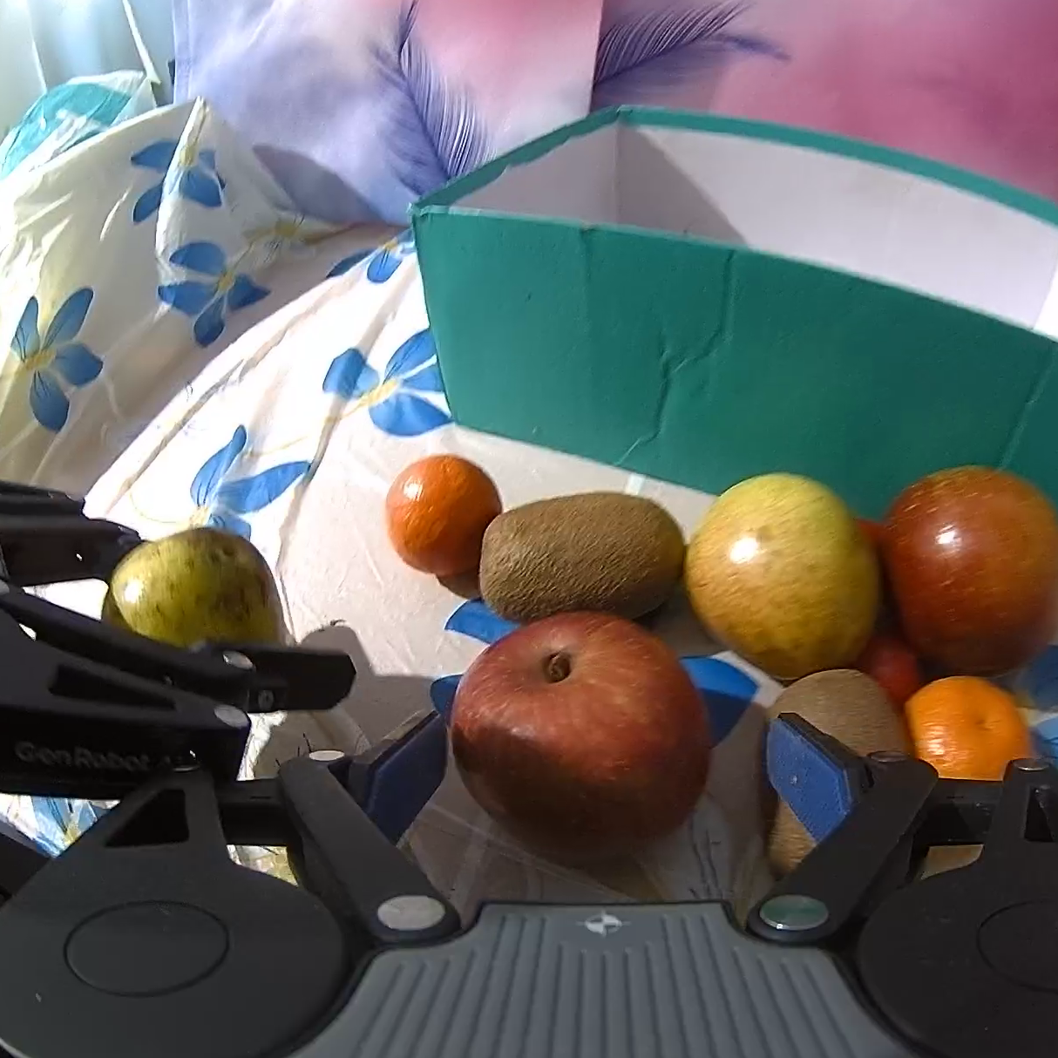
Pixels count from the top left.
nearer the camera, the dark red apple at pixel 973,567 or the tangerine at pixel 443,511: dark red apple
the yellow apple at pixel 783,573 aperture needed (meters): 0.064
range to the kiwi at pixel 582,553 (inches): 7.9
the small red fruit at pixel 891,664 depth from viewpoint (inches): 7.4
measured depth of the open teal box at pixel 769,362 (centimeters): 20.3
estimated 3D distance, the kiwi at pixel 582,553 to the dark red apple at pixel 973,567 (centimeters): 11.8
